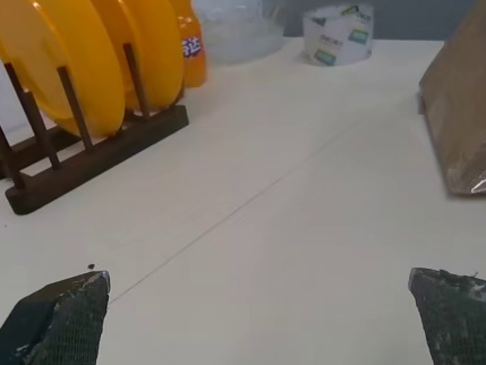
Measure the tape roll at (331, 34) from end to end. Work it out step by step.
Physical size ≈ 8.6 cm
Edge pixels: (304, 34), (373, 34)
Size in the image = 373 − 304 = 69 px
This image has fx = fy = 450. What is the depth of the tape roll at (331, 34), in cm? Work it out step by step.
Depth = focal length × physical size ÷ size in the image = 450 × 8.6 ÷ 69 = 56.1 cm
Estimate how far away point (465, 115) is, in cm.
30.7
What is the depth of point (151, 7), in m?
0.37
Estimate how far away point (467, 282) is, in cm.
8.4
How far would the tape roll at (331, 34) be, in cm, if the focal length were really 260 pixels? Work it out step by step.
Depth = focal length × physical size ÷ size in the image = 260 × 8.6 ÷ 69 = 32.4 cm
